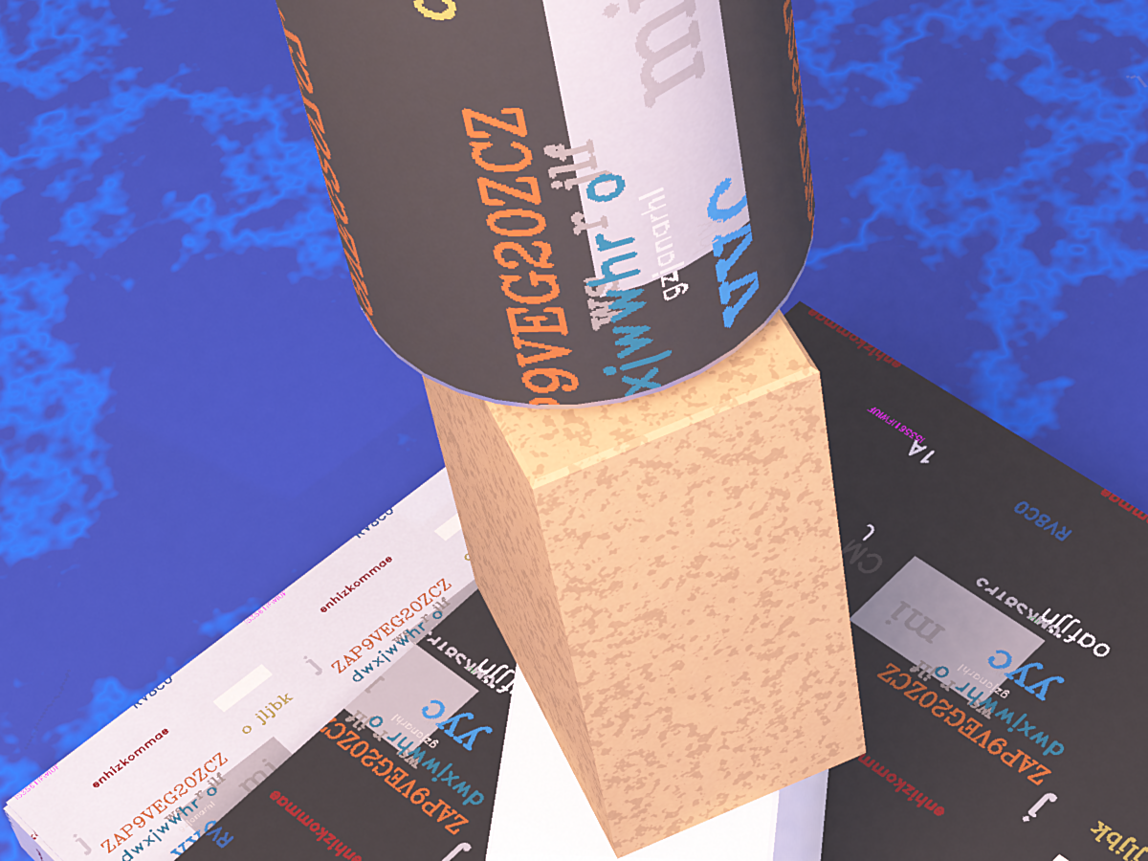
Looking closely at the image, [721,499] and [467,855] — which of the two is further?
[467,855]

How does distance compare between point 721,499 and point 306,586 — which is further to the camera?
point 306,586

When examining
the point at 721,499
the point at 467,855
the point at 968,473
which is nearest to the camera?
the point at 721,499

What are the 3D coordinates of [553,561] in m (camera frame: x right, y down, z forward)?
(-0.003, 0.018, 0.482)

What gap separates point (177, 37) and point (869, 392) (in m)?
0.217

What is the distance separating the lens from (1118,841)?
1.971 ft

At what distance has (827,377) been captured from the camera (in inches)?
26.60

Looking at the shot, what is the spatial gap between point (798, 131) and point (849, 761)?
0.597ft

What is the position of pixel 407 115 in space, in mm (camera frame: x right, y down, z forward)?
(-21, -39, 432)

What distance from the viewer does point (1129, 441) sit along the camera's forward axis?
27.32 inches

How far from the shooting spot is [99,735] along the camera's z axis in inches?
26.13

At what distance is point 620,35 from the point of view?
42.1 centimetres

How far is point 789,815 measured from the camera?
0.560 meters

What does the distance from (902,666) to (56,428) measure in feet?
0.664

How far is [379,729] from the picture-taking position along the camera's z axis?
2.089ft

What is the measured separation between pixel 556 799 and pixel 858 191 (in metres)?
0.234

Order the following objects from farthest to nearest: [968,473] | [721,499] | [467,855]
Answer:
[968,473], [467,855], [721,499]

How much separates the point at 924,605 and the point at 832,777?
0.041 meters

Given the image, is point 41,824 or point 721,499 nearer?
point 721,499

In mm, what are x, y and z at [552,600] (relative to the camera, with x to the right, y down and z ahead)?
(-3, 24, 494)

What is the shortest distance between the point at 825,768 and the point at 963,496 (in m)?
0.121

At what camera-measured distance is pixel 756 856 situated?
53.7 centimetres

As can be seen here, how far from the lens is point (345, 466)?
2.352 ft
